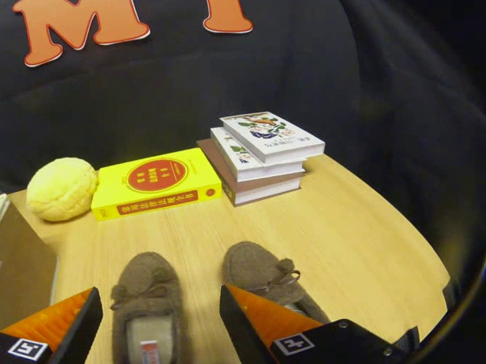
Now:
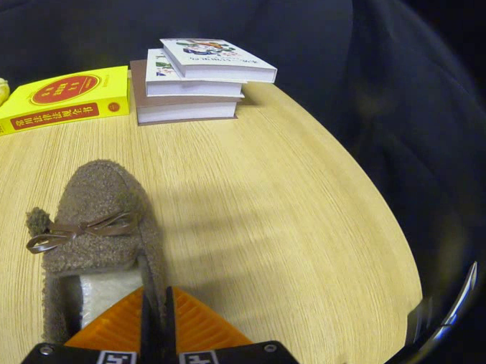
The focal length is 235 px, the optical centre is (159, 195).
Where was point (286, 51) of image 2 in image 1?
[311, 105]
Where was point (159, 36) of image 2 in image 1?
[217, 113]
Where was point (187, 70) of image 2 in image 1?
[267, 157]
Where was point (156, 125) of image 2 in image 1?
[248, 205]
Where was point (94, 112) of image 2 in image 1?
[194, 197]
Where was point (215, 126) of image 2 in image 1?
[289, 198]
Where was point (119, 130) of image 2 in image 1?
[221, 212]
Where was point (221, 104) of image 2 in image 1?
[291, 179]
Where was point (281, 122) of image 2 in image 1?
[331, 184]
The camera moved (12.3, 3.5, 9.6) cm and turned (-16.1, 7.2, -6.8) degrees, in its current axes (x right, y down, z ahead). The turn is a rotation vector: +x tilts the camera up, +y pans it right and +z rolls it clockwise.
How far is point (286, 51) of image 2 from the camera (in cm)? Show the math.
Same point in image 1: (311, 105)
Lens distortion: too large to triangulate
Estimated depth ≈ 49.1 cm
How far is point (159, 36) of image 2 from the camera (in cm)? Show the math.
Same point in image 1: (217, 113)
Lens distortion: too large to triangulate
Estimated depth ≈ 47.3 cm
